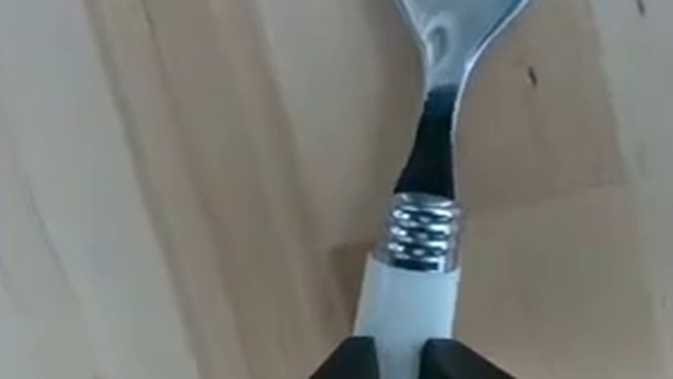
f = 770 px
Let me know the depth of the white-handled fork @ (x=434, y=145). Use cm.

9.9 cm

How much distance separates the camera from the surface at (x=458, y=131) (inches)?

4.0 in

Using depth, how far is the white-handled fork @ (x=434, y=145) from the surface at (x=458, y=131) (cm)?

0.4 cm

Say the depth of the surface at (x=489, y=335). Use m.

0.102 m

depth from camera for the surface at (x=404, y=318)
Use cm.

10.0 cm

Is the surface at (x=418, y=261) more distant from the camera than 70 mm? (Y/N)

Y

